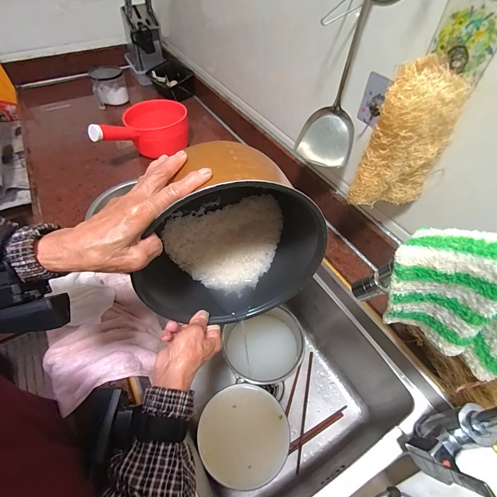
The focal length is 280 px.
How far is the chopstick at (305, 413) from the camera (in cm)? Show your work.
Edge pixels: (312, 352), (298, 474)
Actual size: about 27.7 cm
Size in pixels = sqrt((312 - 298)^2 + (474 - 352)^2) = 123 px
Distance from the camera = focal length * actual size / size in pixels = 280 * 27.7 / 123 = 63.1 cm
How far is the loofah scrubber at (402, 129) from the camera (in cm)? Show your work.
Edge pixels: (440, 55), (370, 206)
Actual size: about 22.1 cm
Size in pixels = sqrt((440 - 370)^2 + (206 - 55)^2) = 166 px
Distance from the camera = focal length * actual size / size in pixels = 280 * 22.1 / 166 = 37.3 cm
